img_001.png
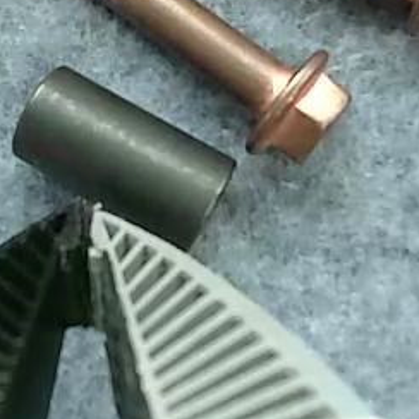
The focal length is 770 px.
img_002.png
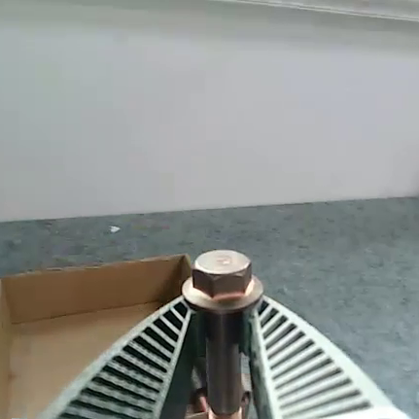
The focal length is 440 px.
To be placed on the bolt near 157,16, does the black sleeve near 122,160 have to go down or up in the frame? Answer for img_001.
up
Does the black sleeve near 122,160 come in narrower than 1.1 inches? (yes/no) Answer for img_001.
yes
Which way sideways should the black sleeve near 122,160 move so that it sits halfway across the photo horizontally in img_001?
right
